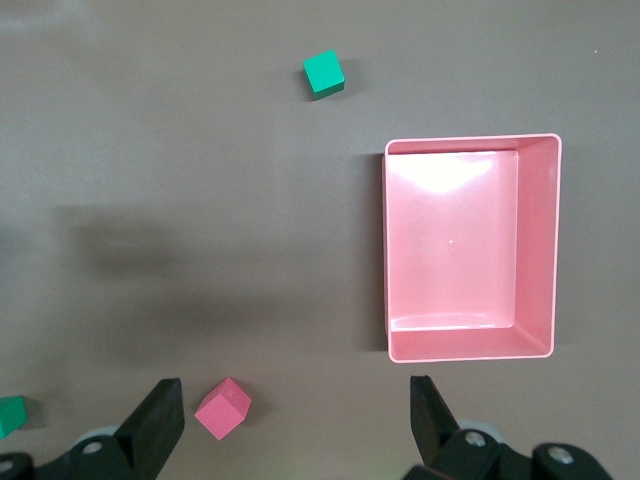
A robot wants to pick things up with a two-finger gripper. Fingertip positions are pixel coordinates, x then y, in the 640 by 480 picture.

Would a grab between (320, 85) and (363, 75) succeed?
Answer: No

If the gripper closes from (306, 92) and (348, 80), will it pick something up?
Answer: Yes

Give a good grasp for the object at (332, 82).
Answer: [[303, 85], [345, 69]]

